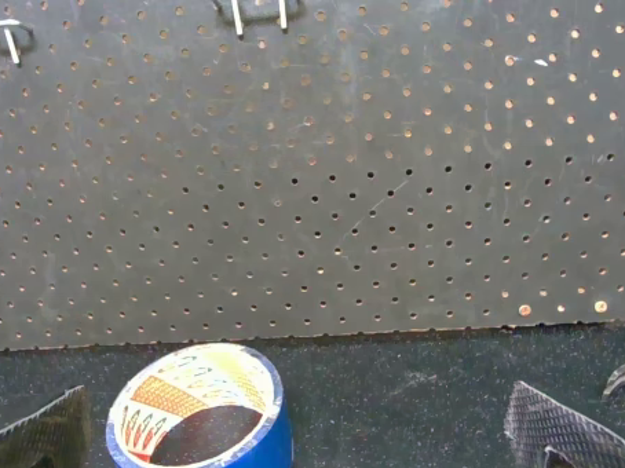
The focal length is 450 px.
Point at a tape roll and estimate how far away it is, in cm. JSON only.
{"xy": [198, 435], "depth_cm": 27.5}
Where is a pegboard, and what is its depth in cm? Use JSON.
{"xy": [443, 164], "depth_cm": 29.7}
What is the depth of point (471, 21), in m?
0.27
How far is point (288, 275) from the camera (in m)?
0.33
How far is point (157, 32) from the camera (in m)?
0.29
